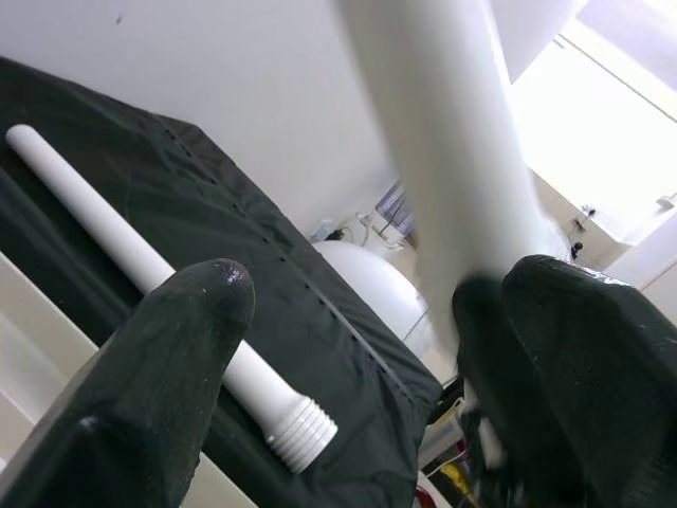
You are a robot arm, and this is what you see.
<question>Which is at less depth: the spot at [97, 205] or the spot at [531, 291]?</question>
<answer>The spot at [531, 291]</answer>
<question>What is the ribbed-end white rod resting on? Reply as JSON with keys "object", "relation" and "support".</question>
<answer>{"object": "white rod with ribbed end", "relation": "on", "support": "black fabric"}</answer>
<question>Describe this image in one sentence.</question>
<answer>A gripper's dark fingers frame a tilted indoor view, with a white rod lying on black fabric, another white pole close to the camera, and some clutter and cables in the background.</answer>
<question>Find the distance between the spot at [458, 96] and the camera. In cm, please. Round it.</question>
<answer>11 cm</answer>
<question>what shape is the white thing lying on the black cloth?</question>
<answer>long, slim cylinder with a ridged end</answer>
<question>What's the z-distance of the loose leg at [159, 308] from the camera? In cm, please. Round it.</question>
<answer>7 cm</answer>
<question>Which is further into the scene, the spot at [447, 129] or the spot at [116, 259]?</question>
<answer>The spot at [116, 259]</answer>
